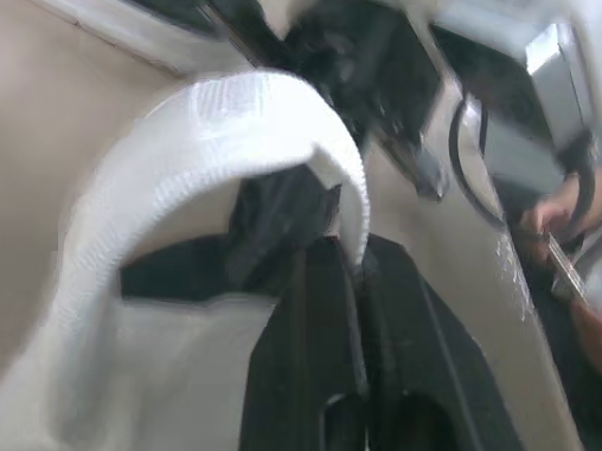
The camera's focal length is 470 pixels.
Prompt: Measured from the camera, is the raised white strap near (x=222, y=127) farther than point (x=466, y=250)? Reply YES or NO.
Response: NO.

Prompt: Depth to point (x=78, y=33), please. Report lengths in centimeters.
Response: About 22.6 centimeters.

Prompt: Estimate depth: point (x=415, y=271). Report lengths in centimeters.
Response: About 7.4 centimeters.

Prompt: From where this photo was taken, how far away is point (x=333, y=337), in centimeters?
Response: About 6.1 centimeters.

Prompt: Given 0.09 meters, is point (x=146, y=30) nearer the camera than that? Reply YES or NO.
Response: NO.

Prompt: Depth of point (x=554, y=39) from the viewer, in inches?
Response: About 4.1 inches.

